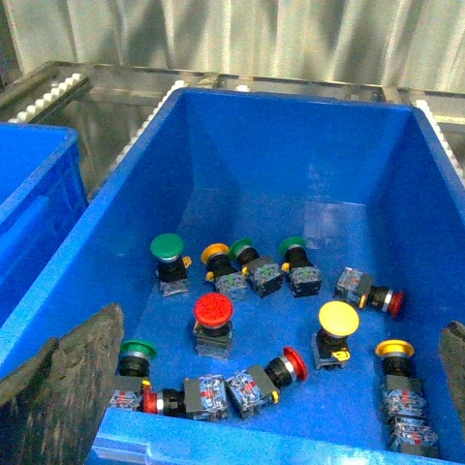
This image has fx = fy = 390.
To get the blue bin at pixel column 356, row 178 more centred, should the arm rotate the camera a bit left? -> No.
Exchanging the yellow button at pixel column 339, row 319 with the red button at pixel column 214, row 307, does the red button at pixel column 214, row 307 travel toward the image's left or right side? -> Right.
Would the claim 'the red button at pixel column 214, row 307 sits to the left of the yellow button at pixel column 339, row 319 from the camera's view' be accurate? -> Yes.
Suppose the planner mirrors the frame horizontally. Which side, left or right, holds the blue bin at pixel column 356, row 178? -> Left.
